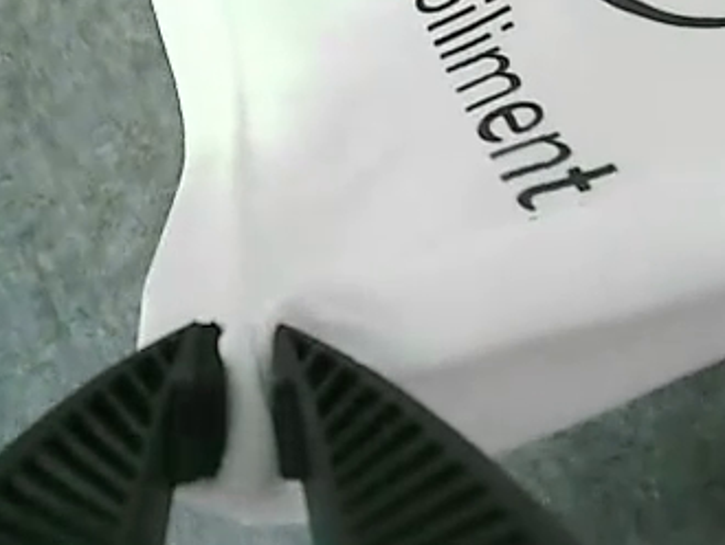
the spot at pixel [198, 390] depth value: 12.0 cm
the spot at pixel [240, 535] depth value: 26.3 cm
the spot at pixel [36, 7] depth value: 27.8 cm
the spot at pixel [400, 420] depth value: 11.3 cm
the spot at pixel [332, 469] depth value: 10.8 cm
